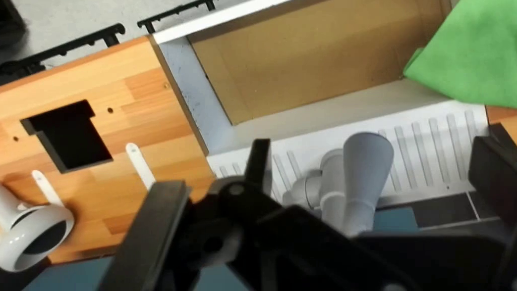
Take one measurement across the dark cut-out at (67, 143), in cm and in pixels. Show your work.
Physical size ≈ 9.3 cm
Endpoints: (56, 109), (76, 170)
Size in the image = √((76 - 56)² + (170 - 109)²) = 64 px
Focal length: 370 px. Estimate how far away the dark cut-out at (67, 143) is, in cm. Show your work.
Depth = focal length · physical size / size in the image = 370 · 9.3 / 64 = 53.8 cm
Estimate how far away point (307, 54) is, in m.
0.488
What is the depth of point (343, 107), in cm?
47.0
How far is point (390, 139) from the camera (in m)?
0.416
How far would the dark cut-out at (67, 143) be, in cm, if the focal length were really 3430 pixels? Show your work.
Depth = focal length · physical size / size in the image = 3430 · 9.3 / 64 = 498.4 cm
